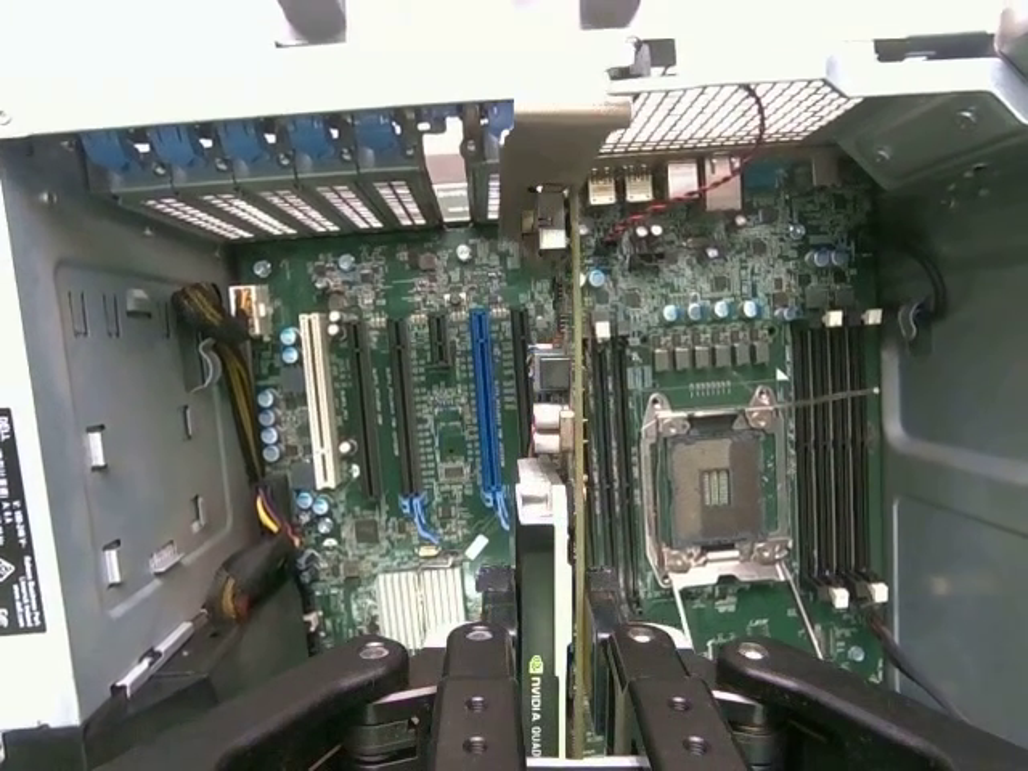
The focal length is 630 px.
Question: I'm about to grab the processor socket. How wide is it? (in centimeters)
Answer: About 7.7 centimeters

